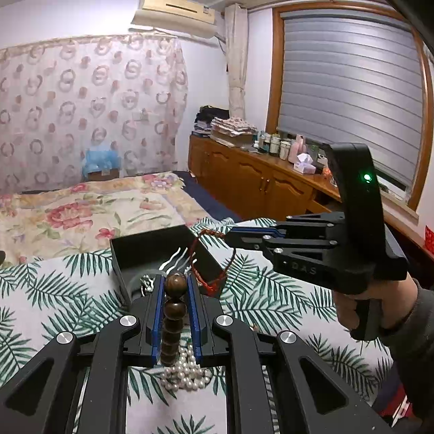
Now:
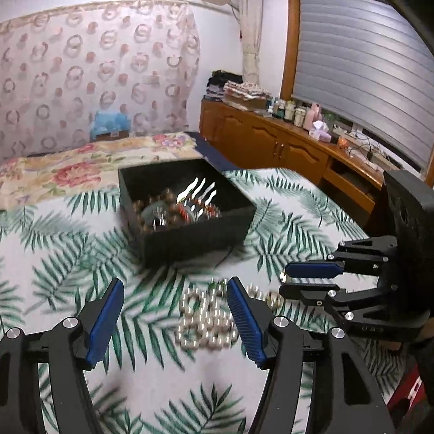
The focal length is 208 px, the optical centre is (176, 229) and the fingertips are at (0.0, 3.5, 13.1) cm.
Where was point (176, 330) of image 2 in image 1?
[161, 376]
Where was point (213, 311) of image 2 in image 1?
[190, 362]
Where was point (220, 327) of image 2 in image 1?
[195, 373]
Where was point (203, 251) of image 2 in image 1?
[183, 314]
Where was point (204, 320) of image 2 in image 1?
[182, 369]
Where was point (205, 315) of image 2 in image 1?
[183, 365]
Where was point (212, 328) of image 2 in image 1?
[189, 374]
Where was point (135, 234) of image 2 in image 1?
[126, 298]
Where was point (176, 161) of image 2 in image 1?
[160, 226]
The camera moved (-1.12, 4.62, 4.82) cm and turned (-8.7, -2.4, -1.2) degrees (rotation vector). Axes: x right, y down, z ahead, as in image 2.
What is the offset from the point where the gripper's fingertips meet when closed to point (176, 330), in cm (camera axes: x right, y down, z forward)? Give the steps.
Same point in image 1: (161, 376)
Lens distortion: too large to triangulate
Depth ≈ 16.6 cm
Right of the camera ≈ 0.0 cm
Down from the camera ≈ 8.8 cm
Offset = (right, down, depth) - fingertips = (0.0, 8.8, 16.6) - (0.0, 3.5, 13.1) = (0.0, 5.3, 3.5) cm
Between the fingers? no
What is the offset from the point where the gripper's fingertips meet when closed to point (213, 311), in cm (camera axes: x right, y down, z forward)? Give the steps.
Same point in image 1: (190, 362)
Lens distortion: large, but it has little effect on this depth
With the camera's turn undone = (190, 362) rotated by (8.7, 2.4, 1.2) degrees = (195, 322)
Parallax in x = 195 - 213 = -18 px
Pixels from centre = 195 - 176 = 19 px
Depth = (focal length · move right - pixels from centre · move ahead) / parallax = (208 · (-1.12) - 19 · 4.82) / (-18) = (-232.96 - 91.58) / (-18) = -324.54 / (-18) = 18.0 cm
Right of the camera ≈ 3.5 cm
Down from the camera ≈ 7.6 cm
Offset = (right, down, depth) - fingertips = (3.5, 7.6, 18.0) - (0.0, 3.5, 13.1) = (3.5, 4.1, 4.9) cm
Between the fingers? no
